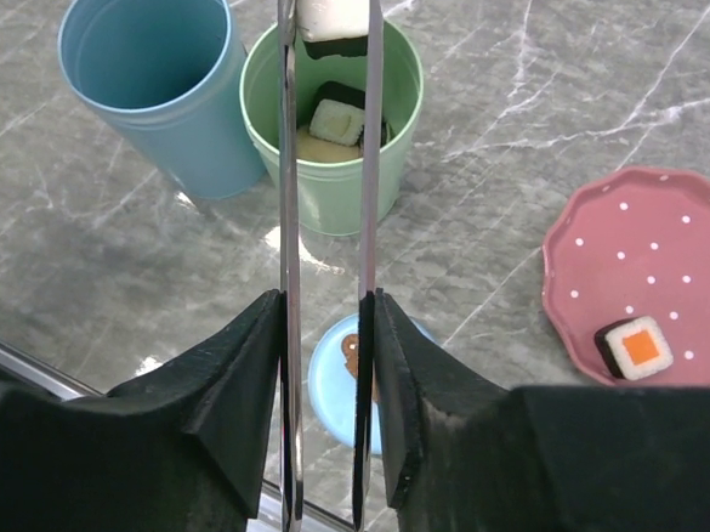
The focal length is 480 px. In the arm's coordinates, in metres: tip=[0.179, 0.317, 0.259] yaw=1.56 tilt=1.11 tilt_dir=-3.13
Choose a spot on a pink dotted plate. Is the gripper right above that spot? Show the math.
Pink dotted plate: pixel (674, 247)
Going straight down, the gripper lands at: (352, 335)
Error right in the picture: about 0.266 m
Error up in the picture: about 0.073 m
Picture right, in the arm's axes = (cos(yaw), sin(yaw)) = (cos(1.56), sin(1.56)) = (0.011, 1.000)
Picture up, in the arm's axes = (-sin(yaw), cos(yaw)) = (-1.000, 0.011)
Move = error right * picture right + error up * picture up = 0.266 * (0.011, 1.000) + 0.073 * (-1.000, 0.011) = (-0.070, 0.267) m
Goal = tip + move = (0.179, 0.317) + (-0.070, 0.267) = (0.109, 0.584) m
Length of the move = sqrt((-0.070)^2 + 0.267^2) = 0.276 m
Lined up (within 0.02 m)? 0.276 >= 0.02, so no
